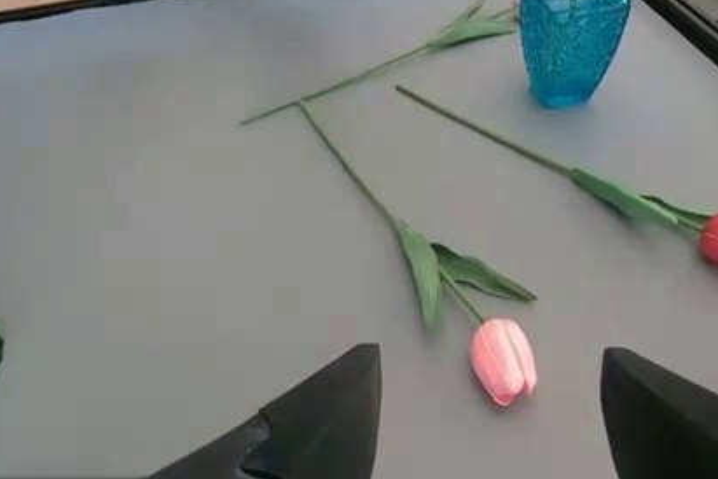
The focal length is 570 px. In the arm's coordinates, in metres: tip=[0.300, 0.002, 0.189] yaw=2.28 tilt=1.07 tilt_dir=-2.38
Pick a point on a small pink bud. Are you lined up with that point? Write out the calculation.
Small pink bud: pixel (500, 345)
Going straight down, the gripper lands: below the image
Offset right in the image ≈ 0.005 m
Offset up in the image ≈ 0.110 m
Image right, in the arm's axes = (cos(yaw), sin(yaw)) = (cos(2.28), sin(2.28)) = (-0.651, 0.759)
Image up, in the arm's axes = (-sin(yaw), cos(yaw)) = (-0.759, -0.651)
Move = offset right * image right + offset up * image up = 0.005 * (-0.651, 0.759) + 0.110 * (-0.759, -0.651) = (-0.087, -0.068) m
Goal = tip + move = (0.300, 0.002) + (-0.087, -0.068) = (0.213, -0.066) m
Distance to move = sqrt((-0.087)^2 + (-0.068)^2) = 0.110 m
Lined up (within 0.02 m)? 0.110 >= 0.02, so no
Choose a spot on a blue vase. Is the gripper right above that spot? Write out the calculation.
Blue vase: pixel (573, 6)
Going straight down, the gripper lands: below the image
Offset right in the image ≈ 0.075 m
Offset up in the image ≈ 0.352 m
Image right, in the arm's axes = (cos(yaw), sin(yaw)) = (cos(2.28), sin(2.28)) = (-0.651, 0.759)
Image up, in the arm's axes = (-sin(yaw), cos(yaw)) = (-0.759, -0.651)
Move = offset right * image right + offset up * image up = 0.075 * (-0.651, 0.759) + 0.352 * (-0.759, -0.651) = (-0.316, -0.172) m
Goal = tip + move = (0.300, 0.002) + (-0.316, -0.172) = (-0.016, -0.170) m
Distance to move = sqrt((-0.316)^2 + (-0.172)^2) = 0.360 m
Lined up (within 0.02 m)? 0.360 >= 0.02, so no
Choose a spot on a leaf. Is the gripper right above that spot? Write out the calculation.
Leaf: pixel (465, 268)
Going straight down, the gripper lands: below the image
Offset right in the image ≈ -0.014 m
Offset up in the image ≈ 0.180 m
Image right, in the arm's axes = (cos(yaw), sin(yaw)) = (cos(2.28), sin(2.28)) = (-0.651, 0.759)
Image up, in the arm's axes = (-sin(yaw), cos(yaw)) = (-0.759, -0.651)
Move = offset right * image right + offset up * image up = -0.014 * (-0.651, 0.759) + 0.180 * (-0.759, -0.651) = (-0.128, -0.128) m
Goal = tip + move = (0.300, 0.002) + (-0.128, -0.128) = (0.172, -0.126) m
Distance to move = sqrt((-0.128)^2 + (-0.128)^2) = 0.181 m
Lined up (within 0.02 m)? 0.181 >= 0.02, so no
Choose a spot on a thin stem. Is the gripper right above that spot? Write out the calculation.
Thin stem: pixel (500, 140)
Going straight down, the gripper lands: below the image
Offset right in the image ≈ 0.018 m
Offset up in the image ≈ 0.316 m
Image right, in the arm's axes = (cos(yaw), sin(yaw)) = (cos(2.28), sin(2.28)) = (-0.651, 0.759)
Image up, in the arm's axes = (-sin(yaw), cos(yaw)) = (-0.759, -0.651)
Move = offset right * image right + offset up * image up = 0.018 * (-0.651, 0.759) + 0.316 * (-0.759, -0.651) = (-0.252, -0.192) m
Goal = tip + move = (0.300, 0.002) + (-0.252, -0.192) = (0.048, -0.190) m
Distance to move = sqrt((-0.252)^2 + (-0.192)^2) = 0.317 m
Lined up (within 0.02 m)? 0.317 >= 0.02, so no
